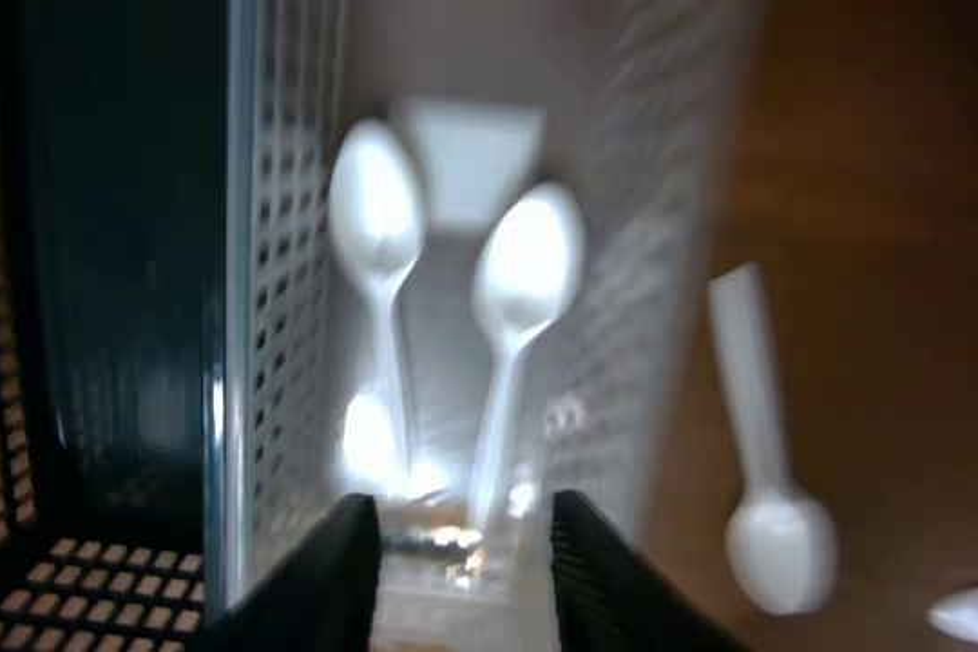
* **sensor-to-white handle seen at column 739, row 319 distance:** 25.5cm
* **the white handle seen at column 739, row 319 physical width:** 2.2cm
